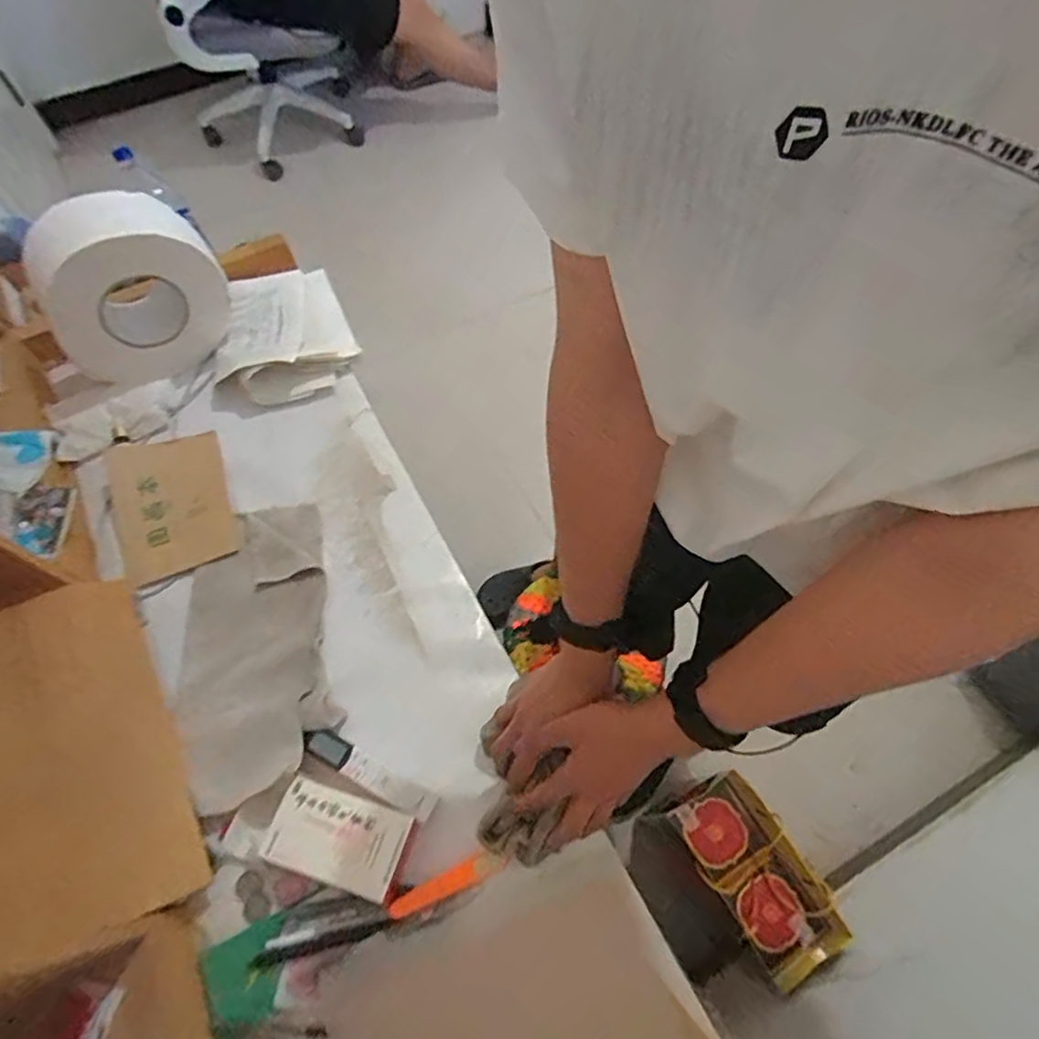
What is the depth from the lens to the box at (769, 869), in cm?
91.5
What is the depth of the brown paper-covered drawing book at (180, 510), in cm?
74.9
